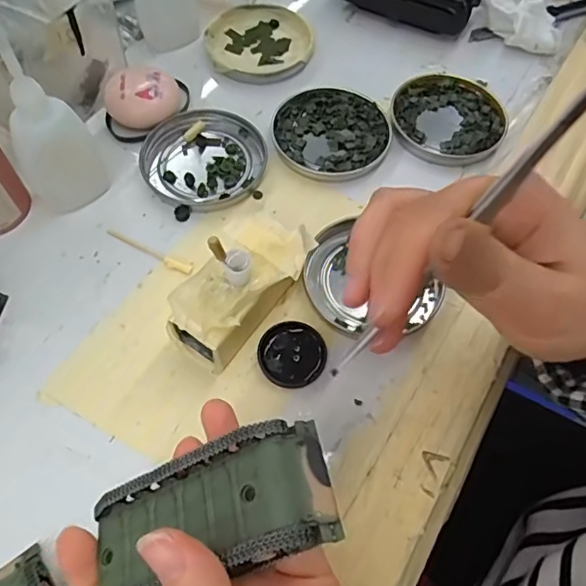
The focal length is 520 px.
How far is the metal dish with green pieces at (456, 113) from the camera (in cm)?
36.5
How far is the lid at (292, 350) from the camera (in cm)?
27.9
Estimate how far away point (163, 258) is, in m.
0.307
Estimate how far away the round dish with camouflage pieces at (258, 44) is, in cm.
39.7
